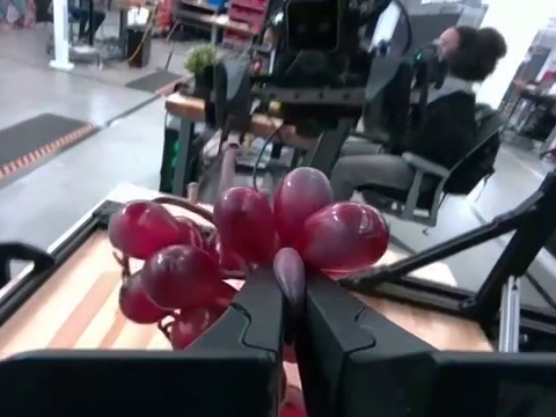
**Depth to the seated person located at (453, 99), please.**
Roughly 1.71 meters.

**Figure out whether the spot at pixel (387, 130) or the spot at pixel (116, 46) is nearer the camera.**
The spot at pixel (387, 130).

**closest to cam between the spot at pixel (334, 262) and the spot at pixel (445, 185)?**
The spot at pixel (334, 262).

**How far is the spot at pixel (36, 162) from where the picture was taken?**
Roughly 2.55 meters.

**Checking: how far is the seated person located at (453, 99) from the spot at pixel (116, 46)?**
Roughly 5.02 meters.

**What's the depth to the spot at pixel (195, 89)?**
Roughly 1.75 meters.

